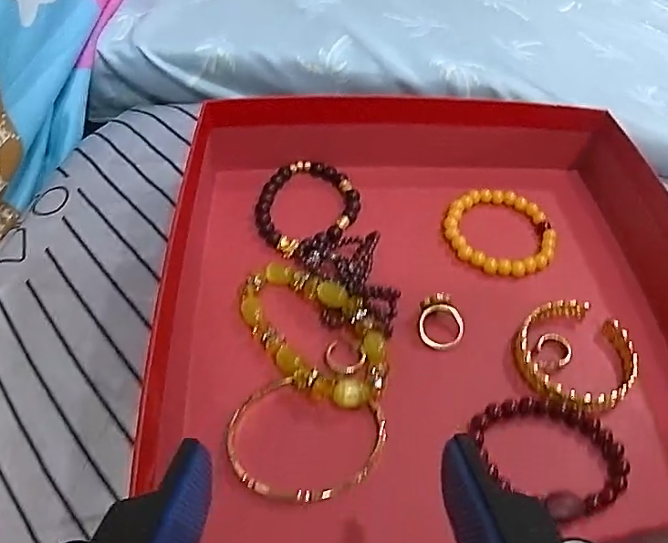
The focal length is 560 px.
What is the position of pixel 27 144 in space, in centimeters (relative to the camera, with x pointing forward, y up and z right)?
(31.4, 8.3, -19.4)

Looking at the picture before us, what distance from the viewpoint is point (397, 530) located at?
188 mm

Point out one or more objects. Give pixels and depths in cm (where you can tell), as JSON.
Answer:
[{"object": "thin gold bangle", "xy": [306, 447]}, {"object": "purple strand", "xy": [308, 204]}, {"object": "yellow stone bracelet", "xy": [314, 337]}, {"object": "red tray", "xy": [177, 293], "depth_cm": 22.2}, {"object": "gold cuff", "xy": [579, 350], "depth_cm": 24.3}, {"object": "orange bead bracelet", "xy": [498, 234]}]

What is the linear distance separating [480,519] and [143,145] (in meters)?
0.320

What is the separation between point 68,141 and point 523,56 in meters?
0.335

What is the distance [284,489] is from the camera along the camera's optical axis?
19.7 cm

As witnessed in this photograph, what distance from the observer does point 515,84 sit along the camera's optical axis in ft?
1.128

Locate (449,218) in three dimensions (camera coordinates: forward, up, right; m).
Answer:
(0.292, 0.028, 0.061)

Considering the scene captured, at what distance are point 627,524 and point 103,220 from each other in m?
0.298

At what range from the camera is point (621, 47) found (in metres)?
0.415

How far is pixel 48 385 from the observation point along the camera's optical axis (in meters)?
0.221

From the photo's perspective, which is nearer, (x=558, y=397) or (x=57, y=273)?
(x=558, y=397)

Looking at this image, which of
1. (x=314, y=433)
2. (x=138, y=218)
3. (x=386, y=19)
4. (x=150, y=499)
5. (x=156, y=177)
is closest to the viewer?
(x=150, y=499)

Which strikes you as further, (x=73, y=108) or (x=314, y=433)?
(x=73, y=108)

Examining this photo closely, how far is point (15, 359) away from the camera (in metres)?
0.229

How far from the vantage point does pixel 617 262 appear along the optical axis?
28.3 cm

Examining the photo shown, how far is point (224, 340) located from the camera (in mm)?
242

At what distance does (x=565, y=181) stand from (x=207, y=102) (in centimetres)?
21.9
